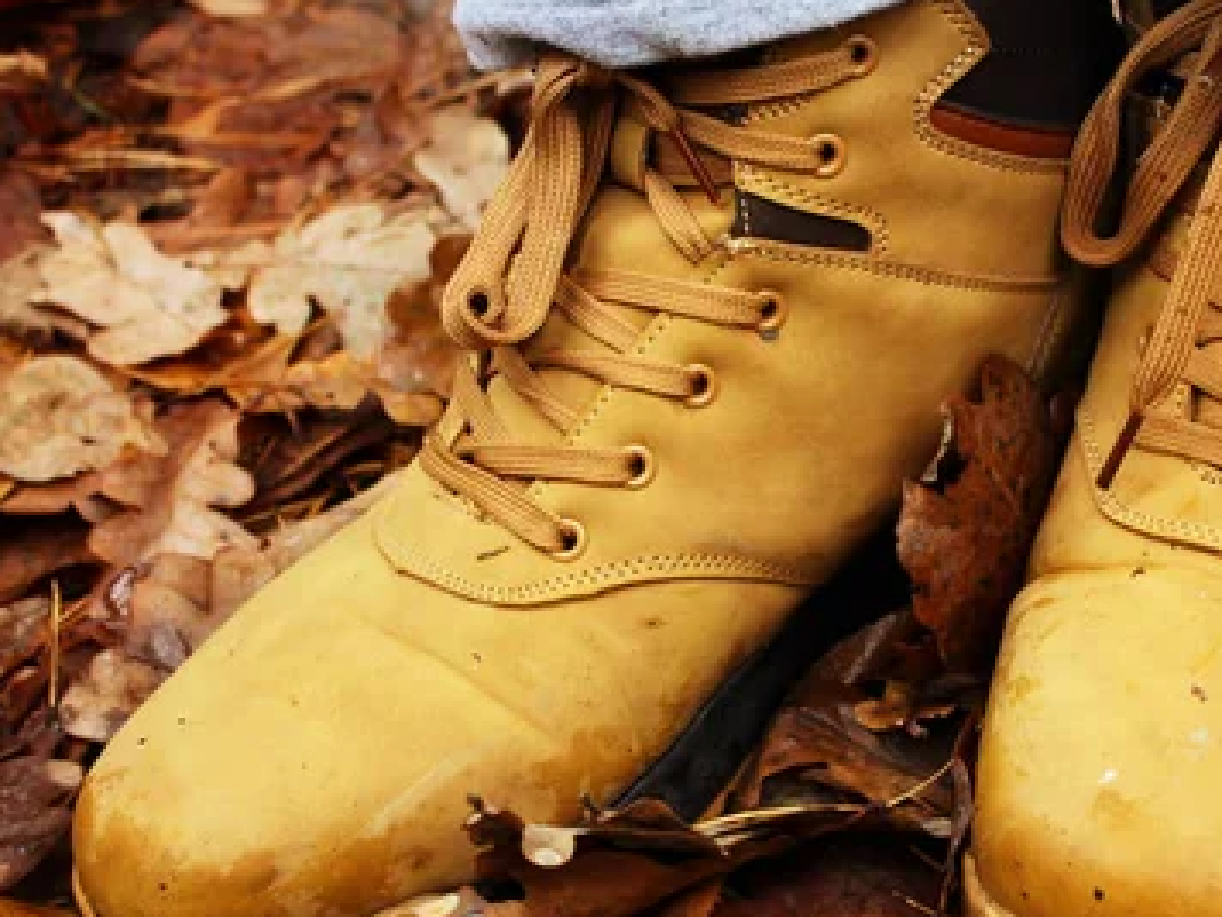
Input: The rubber boot sole located at (667, 777) is how far from the camera in inches? Answer in JSON.
Output: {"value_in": 23.4}
Input: distance from camera to the pair of yellow boots located at (787, 431) in inches? Answer in JSON.
Output: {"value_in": 23.7}
Input: How far back from the lens is the dry brown leaf located at (980, 513) in inches? Answer in JSON.
Output: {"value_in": 23.9}
Input: the depth at the spot at (787, 255) in inches? Answer in JSON.
Output: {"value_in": 23.2}
Input: Depth reading at the spot at (602, 108) in inches? Answer in JSON.
Output: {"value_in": 23.3}
Input: Tell me the distance from the camera to the spot at (1220, 609). In inches, please. Answer in JSON.
Output: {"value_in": 21.9}
Input: What is the distance between the rubber boot sole located at (667, 777) and the dry brown leaf located at (980, 513), measured point to point in inches? Answer in JSON.
Output: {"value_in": 3.3}
Input: What depth does the camera see the spot at (636, 204) at in inches? Answer in JSON.
Output: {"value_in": 23.5}
